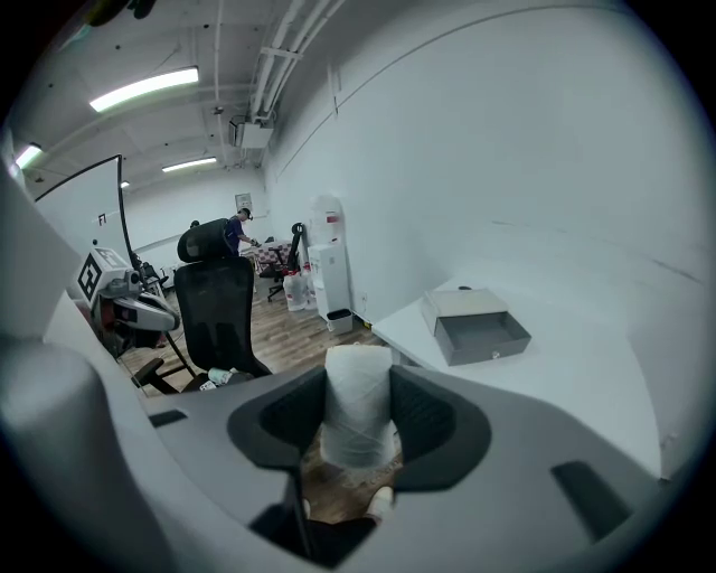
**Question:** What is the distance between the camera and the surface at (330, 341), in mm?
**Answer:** Around 1486 millimeters.

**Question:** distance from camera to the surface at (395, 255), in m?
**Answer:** Around 1.109 meters.

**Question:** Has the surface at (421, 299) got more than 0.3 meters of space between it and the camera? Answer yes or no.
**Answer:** Yes.

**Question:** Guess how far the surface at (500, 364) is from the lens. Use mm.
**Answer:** Around 307 millimeters.

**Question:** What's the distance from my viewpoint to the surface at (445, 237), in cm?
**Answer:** Around 79.3 centimeters.

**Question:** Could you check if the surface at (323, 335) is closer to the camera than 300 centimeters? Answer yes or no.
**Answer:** Yes.

